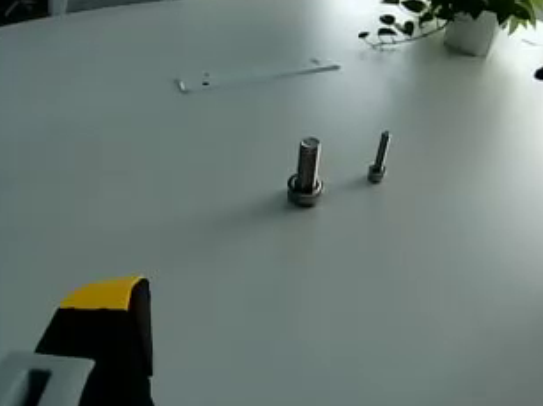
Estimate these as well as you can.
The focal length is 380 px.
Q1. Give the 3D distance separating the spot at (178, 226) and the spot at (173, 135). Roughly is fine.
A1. ~15 cm

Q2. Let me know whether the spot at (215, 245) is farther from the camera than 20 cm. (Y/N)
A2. Y

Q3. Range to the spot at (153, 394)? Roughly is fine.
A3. ~23 cm

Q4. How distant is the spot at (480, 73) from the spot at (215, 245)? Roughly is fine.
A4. ~72 cm

